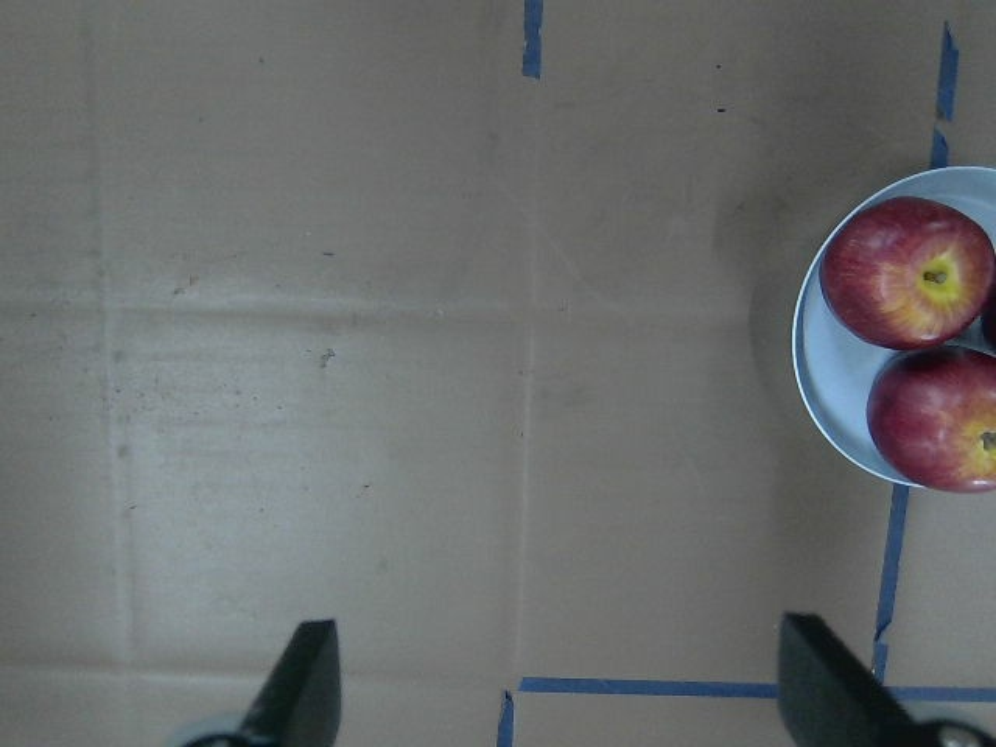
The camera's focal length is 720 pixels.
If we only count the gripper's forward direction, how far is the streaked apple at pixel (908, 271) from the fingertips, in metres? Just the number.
0.206
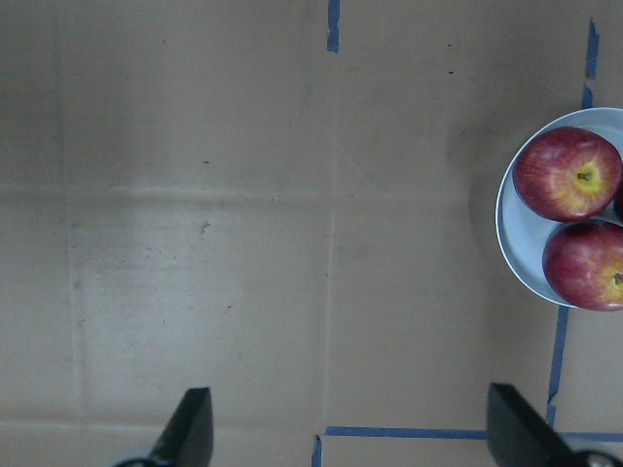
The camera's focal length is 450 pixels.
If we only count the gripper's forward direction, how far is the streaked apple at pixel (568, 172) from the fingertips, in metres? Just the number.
0.207
